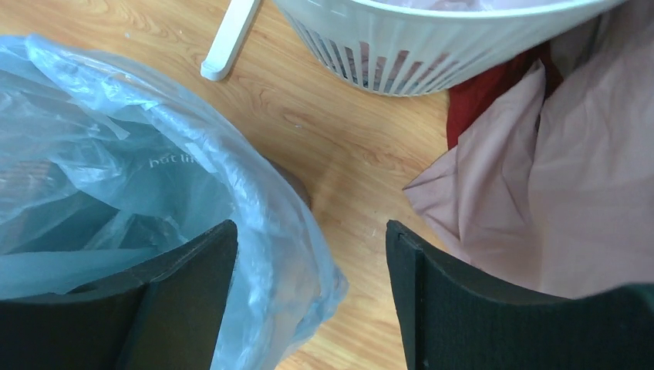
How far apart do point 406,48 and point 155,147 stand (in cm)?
24.7

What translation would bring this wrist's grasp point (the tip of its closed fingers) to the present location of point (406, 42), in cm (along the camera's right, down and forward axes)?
(5.4, -10.2, 4.4)

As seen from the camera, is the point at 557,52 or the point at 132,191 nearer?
the point at 132,191

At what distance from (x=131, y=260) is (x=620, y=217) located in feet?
1.470

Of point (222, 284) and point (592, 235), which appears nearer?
point (222, 284)

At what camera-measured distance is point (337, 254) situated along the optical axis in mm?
466

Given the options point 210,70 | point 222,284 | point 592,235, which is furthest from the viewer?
point 210,70

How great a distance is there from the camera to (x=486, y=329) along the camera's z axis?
0.057 m

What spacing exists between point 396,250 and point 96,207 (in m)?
0.339

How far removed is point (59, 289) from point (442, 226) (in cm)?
40.5

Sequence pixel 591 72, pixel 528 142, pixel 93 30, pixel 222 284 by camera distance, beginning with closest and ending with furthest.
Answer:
pixel 222 284 < pixel 591 72 < pixel 528 142 < pixel 93 30

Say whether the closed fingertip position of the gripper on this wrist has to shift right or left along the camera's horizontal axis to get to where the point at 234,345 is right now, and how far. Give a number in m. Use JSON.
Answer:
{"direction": "left", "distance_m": 0.041}

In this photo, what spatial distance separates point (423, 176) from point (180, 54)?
38.8 centimetres

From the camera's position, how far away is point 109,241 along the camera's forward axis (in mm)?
362

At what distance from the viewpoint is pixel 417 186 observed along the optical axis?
44.3cm

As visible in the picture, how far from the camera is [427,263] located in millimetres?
93

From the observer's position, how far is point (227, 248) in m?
0.131

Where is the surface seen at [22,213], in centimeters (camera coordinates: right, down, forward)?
(-24.5, 2.5, 26.7)

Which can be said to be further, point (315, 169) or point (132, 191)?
point (315, 169)

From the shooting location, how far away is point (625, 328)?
3.4cm

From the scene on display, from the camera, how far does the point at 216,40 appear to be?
45.4 centimetres

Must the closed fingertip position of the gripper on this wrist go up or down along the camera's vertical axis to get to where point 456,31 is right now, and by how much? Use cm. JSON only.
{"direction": "up", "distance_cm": 9.7}

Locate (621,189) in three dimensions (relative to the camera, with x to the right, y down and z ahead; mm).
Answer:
(215, 4, 238)

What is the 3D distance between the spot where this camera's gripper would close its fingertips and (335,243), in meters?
0.323

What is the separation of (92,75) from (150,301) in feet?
0.503

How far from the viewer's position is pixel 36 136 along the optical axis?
0.252 m

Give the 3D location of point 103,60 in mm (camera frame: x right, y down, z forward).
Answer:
(-120, -67, 179)
